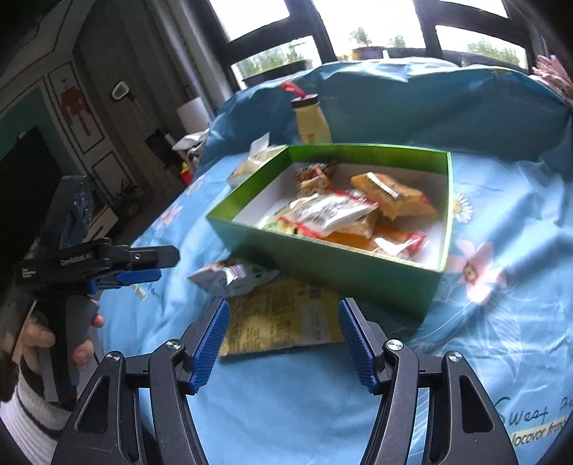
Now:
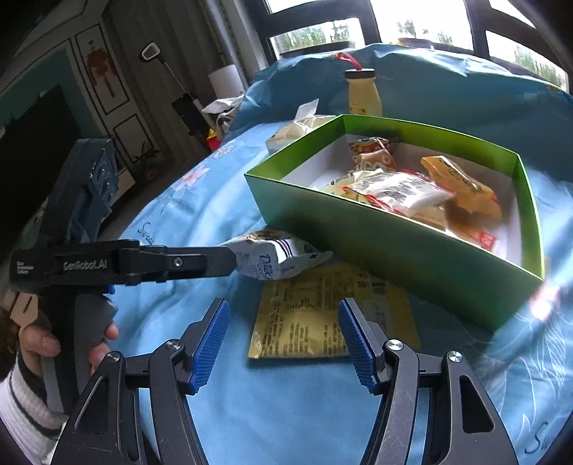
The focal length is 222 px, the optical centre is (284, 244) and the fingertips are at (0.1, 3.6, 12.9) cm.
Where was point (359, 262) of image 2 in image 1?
[300, 276]
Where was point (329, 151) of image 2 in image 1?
[279, 181]
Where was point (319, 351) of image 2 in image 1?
[268, 345]
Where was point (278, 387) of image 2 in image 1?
[244, 377]
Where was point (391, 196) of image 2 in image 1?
[313, 221]
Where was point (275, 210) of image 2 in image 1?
[234, 242]
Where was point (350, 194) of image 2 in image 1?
[286, 222]
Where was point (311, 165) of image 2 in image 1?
[263, 196]
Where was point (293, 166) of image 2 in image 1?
[249, 199]
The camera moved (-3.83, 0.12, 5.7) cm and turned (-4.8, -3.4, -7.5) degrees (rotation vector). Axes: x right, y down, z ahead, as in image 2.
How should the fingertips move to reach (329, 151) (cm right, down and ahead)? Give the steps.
Same point in image 1: (279, 181)
Lens distortion: too large to triangulate
Depth ≈ 30.4 cm
Right of the camera ≈ 6.7 cm
Down from the camera ≈ -14.0 cm
From the fingertips = (right, down, depth) - fingertips = (6.7, -14.0, 30.4) - (0.1, 3.6, 12.9) = (6.6, -17.6, 17.5) cm
Between the fingers? no
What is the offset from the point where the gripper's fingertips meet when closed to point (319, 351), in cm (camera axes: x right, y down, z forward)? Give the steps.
Same point in image 1: (268, 345)
Lens distortion: too large to triangulate
Depth ≈ 14.0 cm
Right of the camera ≈ 2.5 cm
Down from the camera ≈ 7.4 cm
From the fingertips = (right, down, depth) - fingertips = (2.5, 7.4, 14.0) - (0.1, 3.6, 12.9) = (2.4, 3.8, 1.1) cm
Between the fingers? no
